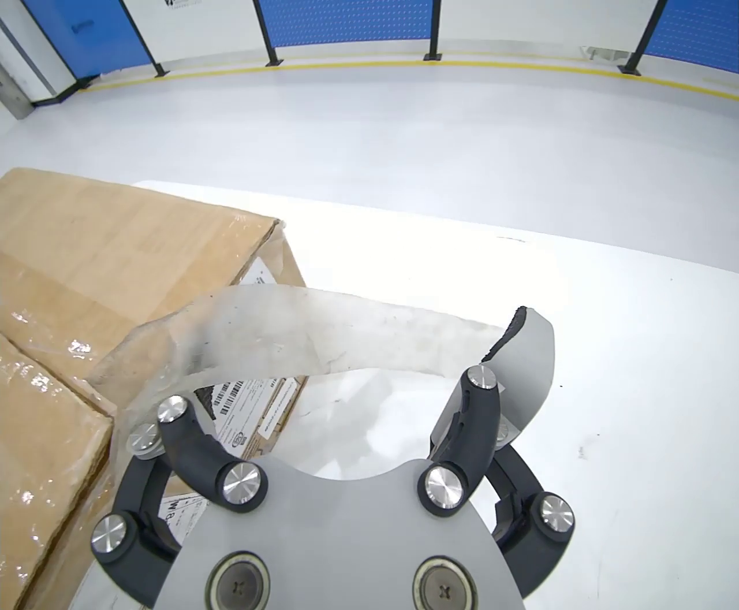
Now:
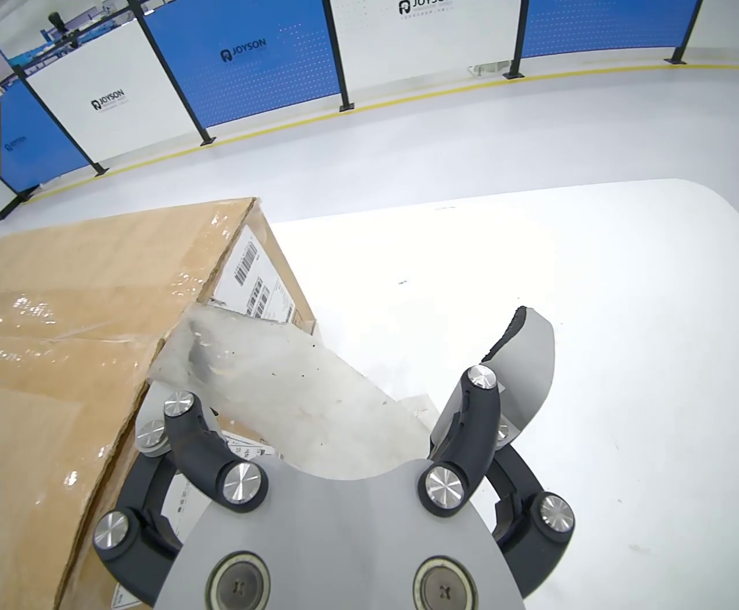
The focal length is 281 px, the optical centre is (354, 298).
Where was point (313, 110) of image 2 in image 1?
[395, 52]
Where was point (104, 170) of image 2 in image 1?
[164, 72]
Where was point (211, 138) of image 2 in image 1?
[278, 60]
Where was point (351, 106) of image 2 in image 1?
[438, 57]
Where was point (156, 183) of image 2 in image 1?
[215, 97]
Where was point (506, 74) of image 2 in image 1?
[621, 66]
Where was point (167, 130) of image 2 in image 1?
[235, 42]
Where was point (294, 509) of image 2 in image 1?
on the gripper
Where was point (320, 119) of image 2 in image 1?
[400, 65]
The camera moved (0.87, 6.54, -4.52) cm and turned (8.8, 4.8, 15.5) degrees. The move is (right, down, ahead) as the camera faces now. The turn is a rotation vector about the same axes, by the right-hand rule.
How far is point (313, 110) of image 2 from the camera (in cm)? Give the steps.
Same point in image 1: (395, 52)
Lens distortion: too large to triangulate
Depth ≈ 249.6 cm
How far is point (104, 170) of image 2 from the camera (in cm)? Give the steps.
Same point in image 1: (164, 72)
Lens distortion: too large to triangulate
Depth ≈ 290.8 cm
